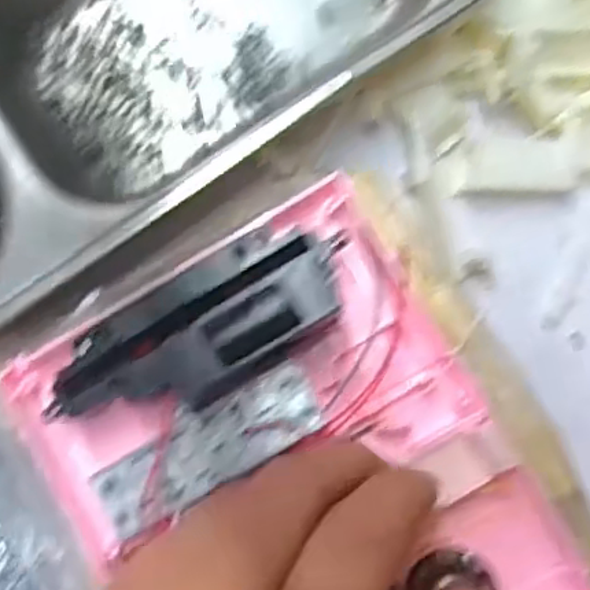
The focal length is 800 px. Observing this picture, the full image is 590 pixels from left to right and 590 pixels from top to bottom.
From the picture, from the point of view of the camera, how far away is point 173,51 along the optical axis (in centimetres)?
30.0

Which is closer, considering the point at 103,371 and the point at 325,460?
the point at 325,460

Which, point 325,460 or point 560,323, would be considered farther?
point 560,323

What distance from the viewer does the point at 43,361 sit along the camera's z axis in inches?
10.42

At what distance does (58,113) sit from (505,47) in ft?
0.52

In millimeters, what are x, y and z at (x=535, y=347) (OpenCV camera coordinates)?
(87, 19, 295)

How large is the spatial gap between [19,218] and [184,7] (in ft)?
0.34

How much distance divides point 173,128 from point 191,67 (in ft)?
0.08

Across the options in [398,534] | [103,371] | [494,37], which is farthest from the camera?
[494,37]

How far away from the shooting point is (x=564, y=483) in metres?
0.25

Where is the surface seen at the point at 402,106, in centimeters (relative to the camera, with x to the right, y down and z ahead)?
(3.9, -6.8, 29.7)

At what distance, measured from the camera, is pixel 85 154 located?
292 mm

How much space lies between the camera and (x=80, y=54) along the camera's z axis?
30.0cm

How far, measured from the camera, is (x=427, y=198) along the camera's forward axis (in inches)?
11.85

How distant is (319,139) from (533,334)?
10.4 centimetres

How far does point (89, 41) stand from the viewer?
300mm

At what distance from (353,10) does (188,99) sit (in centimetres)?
6.9

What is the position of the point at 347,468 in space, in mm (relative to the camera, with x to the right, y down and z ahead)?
(14, 46, 210)

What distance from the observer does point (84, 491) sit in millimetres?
255

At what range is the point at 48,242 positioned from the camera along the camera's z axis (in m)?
0.26

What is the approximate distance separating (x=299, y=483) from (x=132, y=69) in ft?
0.58

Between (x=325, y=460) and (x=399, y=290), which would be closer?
(x=325, y=460)

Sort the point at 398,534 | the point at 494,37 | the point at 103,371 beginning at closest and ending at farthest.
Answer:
the point at 398,534
the point at 103,371
the point at 494,37
